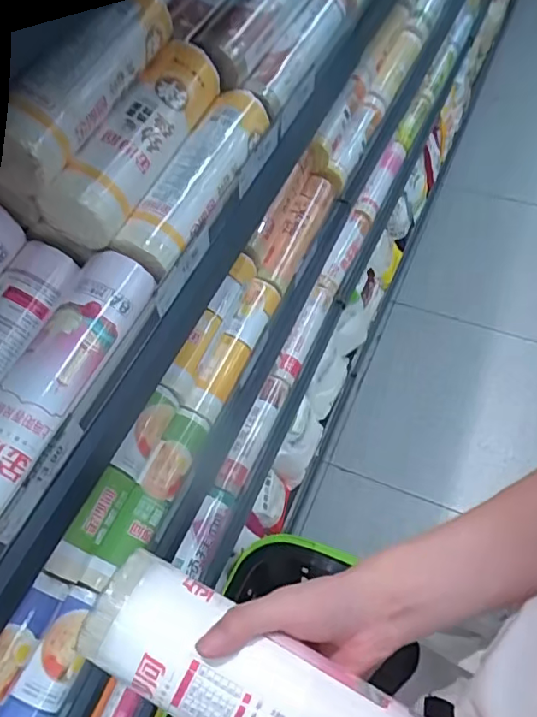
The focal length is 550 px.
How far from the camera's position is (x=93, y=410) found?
455mm

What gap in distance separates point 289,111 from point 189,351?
31.3cm

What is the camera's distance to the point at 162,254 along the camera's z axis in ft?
1.61

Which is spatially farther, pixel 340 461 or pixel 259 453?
pixel 340 461

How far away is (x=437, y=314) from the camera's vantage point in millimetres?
1738

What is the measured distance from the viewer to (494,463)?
1531mm

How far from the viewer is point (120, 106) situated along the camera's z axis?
49.5 centimetres

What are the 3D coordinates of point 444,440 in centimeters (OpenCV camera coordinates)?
(50.0, 23.2, 155.4)

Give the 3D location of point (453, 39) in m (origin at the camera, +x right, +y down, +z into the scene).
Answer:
(0.548, -0.943, 1.619)

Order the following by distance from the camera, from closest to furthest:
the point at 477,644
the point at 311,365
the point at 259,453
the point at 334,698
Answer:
the point at 334,698 → the point at 477,644 → the point at 259,453 → the point at 311,365

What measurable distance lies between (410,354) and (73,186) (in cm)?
137.4

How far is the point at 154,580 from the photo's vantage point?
1.105 feet

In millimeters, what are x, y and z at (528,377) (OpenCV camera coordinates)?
(785, 58, 1654)

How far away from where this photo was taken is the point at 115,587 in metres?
0.33

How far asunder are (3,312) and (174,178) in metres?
0.20

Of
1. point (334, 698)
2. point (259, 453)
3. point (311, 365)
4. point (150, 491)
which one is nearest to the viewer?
point (334, 698)

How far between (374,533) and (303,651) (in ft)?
4.12

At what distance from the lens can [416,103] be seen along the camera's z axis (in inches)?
55.86

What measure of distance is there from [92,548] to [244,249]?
437 mm

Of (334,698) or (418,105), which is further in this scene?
(418,105)

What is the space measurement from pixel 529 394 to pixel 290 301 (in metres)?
1.06

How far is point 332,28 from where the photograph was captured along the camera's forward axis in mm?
707

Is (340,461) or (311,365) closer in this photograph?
(311,365)
